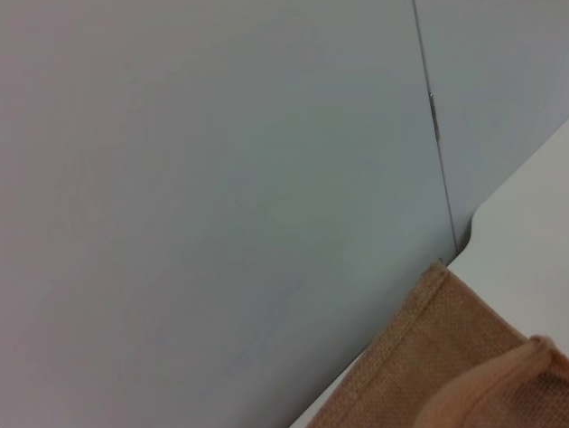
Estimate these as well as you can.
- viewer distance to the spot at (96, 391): 36.2cm
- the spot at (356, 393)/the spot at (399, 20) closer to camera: the spot at (399, 20)
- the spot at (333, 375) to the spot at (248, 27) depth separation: 18.6cm
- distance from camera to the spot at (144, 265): 35.2cm
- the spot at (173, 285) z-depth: 37.1cm
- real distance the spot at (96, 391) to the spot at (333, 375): 24.0cm
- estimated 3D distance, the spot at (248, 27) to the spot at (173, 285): 17.4cm
